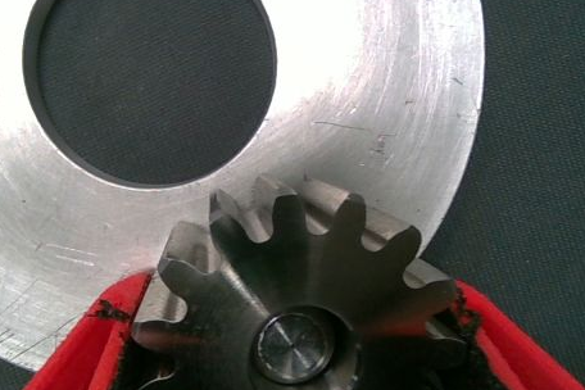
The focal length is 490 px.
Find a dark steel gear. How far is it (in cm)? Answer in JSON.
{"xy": [299, 336], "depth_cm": 7.3}
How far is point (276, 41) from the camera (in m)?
0.100
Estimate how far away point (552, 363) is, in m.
0.068
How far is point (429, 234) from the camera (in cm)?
10.5
